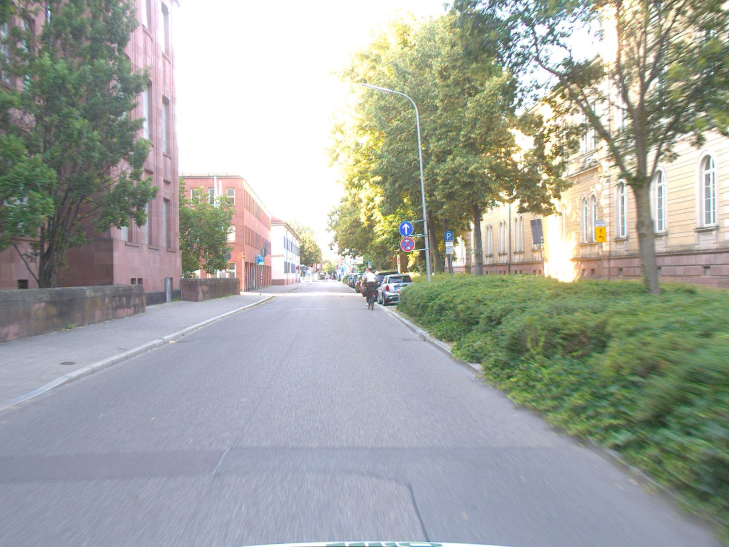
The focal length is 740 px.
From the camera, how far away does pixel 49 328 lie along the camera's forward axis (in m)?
17.3

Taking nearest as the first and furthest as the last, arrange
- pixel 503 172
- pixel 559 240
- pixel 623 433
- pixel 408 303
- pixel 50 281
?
pixel 623 433 → pixel 50 281 → pixel 408 303 → pixel 503 172 → pixel 559 240

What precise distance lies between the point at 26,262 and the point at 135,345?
360 inches

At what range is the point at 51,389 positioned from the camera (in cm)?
1044

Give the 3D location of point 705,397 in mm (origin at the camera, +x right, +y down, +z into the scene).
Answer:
(2316, 801, 5066)

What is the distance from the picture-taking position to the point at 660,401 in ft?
18.2

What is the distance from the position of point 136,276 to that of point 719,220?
26.7 metres

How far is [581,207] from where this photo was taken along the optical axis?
55264 mm

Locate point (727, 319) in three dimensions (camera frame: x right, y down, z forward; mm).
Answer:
(3120, 378, 6416)

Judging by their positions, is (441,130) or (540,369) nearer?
(540,369)

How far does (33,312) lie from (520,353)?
1146 centimetres

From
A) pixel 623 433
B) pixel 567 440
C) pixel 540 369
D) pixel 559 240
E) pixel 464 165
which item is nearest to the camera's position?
pixel 623 433

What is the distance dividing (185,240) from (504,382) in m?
35.1

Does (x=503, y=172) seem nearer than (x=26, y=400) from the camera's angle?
No

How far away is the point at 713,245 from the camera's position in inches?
1412

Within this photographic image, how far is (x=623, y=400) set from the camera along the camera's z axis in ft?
21.3

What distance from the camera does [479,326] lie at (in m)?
15.1

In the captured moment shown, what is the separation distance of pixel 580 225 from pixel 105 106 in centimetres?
4267

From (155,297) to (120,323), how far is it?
9915mm

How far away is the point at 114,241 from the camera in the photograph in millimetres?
25808

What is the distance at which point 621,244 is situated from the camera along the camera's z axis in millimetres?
46784

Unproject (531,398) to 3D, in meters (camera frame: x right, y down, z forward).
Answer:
(1.93, 1.37, 8.56)

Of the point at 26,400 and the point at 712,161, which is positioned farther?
the point at 712,161
